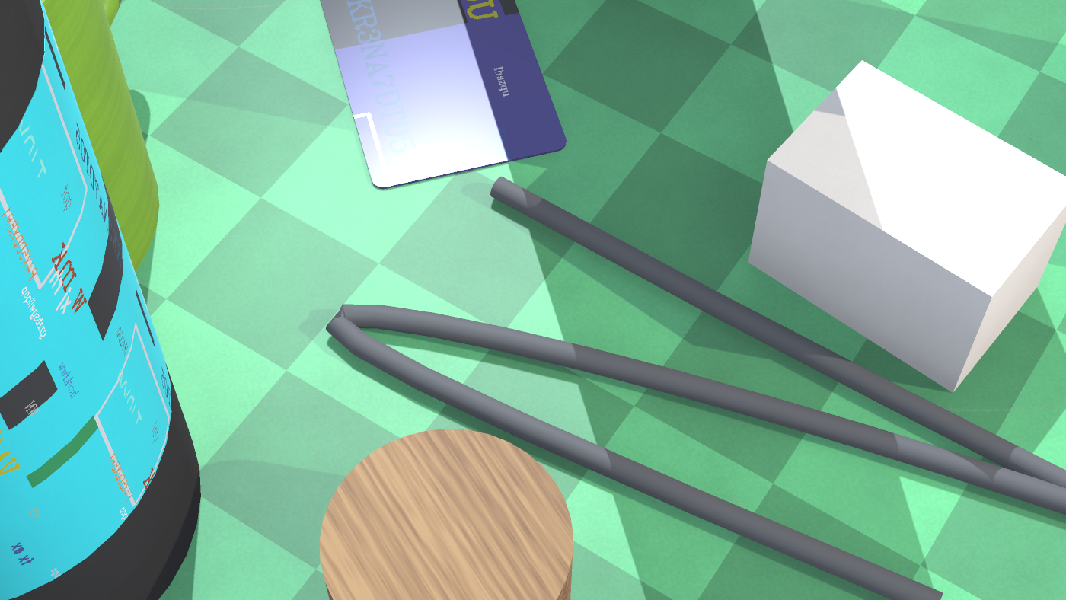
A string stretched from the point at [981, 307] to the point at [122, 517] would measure 20 centimeters.
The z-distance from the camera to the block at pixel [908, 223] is 39 centimeters.
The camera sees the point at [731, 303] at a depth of 42 centimeters.
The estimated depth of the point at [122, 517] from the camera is 35 centimeters.
